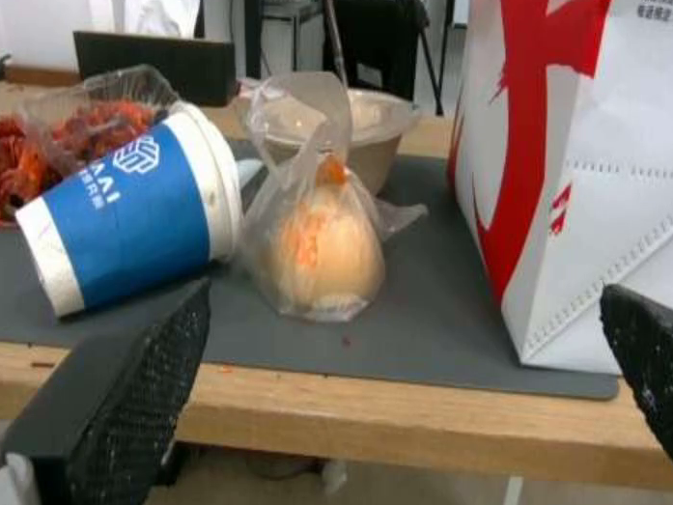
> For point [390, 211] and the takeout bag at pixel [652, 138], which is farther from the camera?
point [390, 211]
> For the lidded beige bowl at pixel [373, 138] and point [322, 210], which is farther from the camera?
lidded beige bowl at pixel [373, 138]
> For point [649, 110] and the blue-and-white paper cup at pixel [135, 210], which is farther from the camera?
blue-and-white paper cup at pixel [135, 210]
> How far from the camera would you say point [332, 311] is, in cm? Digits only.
32.2
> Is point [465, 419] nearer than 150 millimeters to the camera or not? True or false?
false
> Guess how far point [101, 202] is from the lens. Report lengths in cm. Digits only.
31.5
